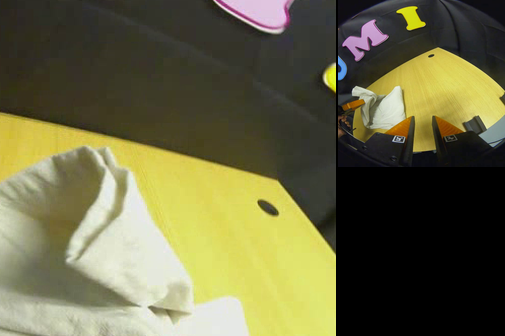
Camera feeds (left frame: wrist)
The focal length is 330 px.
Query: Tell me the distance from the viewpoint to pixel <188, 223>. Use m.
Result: approx. 0.489 meters
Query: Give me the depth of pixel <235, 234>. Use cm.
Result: approx. 52.9 centimeters
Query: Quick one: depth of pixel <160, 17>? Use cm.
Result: approx. 40.1 centimeters
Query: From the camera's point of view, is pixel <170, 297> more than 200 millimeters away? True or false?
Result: false
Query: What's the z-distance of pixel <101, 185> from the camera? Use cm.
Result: approx. 15.4 centimeters
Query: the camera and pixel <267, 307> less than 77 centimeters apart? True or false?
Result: true
